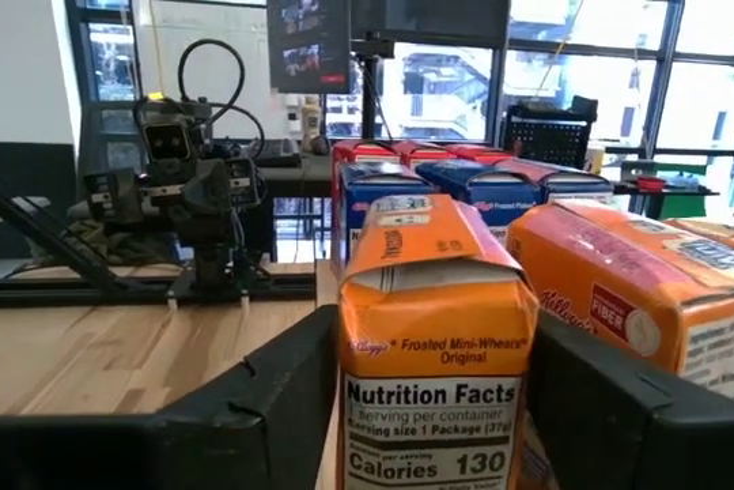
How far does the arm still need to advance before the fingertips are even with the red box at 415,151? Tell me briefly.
Around 25.8 cm forward.
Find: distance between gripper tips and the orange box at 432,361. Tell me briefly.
Around 2.5 cm to the orange box at 432,361.
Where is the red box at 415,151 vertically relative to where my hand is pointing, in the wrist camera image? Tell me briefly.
0.3 cm up relative to the gripper axis.
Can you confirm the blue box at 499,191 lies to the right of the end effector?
Yes.
